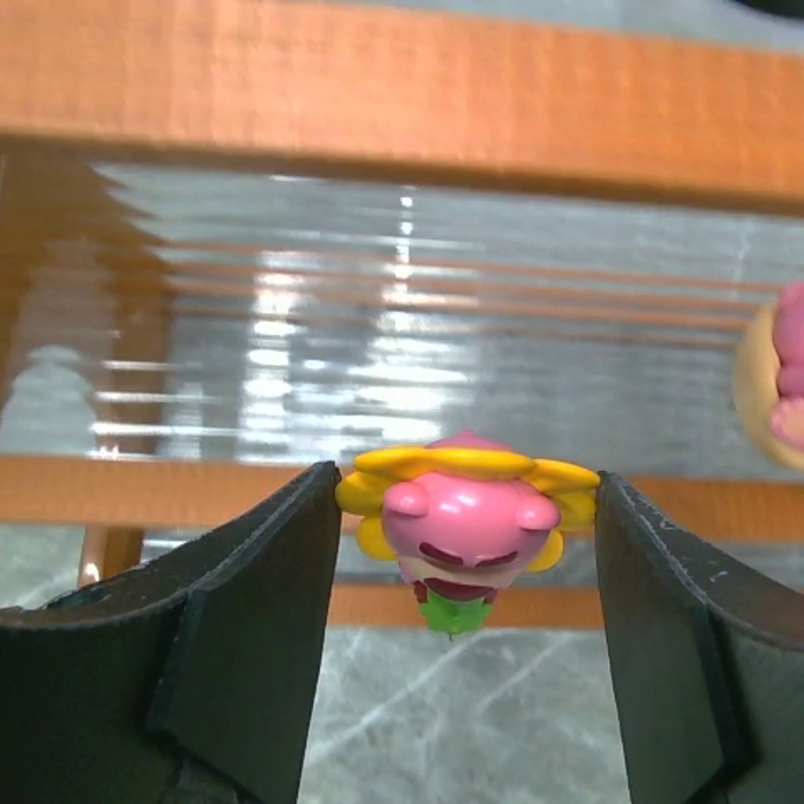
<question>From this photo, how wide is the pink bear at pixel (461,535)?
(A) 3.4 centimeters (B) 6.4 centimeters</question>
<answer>A</answer>
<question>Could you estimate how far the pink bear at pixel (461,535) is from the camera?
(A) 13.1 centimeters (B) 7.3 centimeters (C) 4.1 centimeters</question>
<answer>A</answer>
